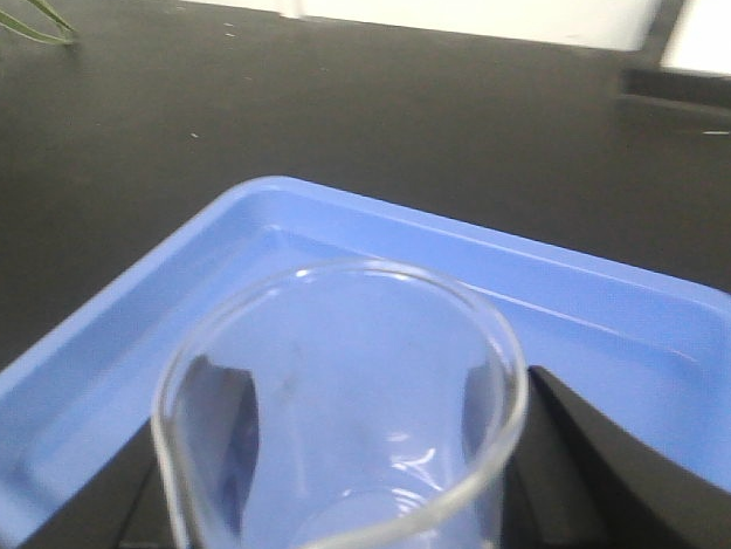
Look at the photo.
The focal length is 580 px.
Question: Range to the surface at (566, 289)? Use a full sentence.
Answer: The surface at (566, 289) appears at a camera distance of 12.7 inches.

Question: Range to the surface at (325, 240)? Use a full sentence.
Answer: The surface at (325, 240) appears at a camera distance of 15.4 inches.

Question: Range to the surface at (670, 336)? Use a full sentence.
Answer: The surface at (670, 336) appears at a camera distance of 11.9 inches.

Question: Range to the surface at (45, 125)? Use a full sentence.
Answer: The surface at (45, 125) appears at a camera distance of 23.0 inches.

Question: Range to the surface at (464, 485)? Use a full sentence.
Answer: The surface at (464, 485) appears at a camera distance of 3.1 inches.

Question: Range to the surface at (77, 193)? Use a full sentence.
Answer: The surface at (77, 193) appears at a camera distance of 18.9 inches.

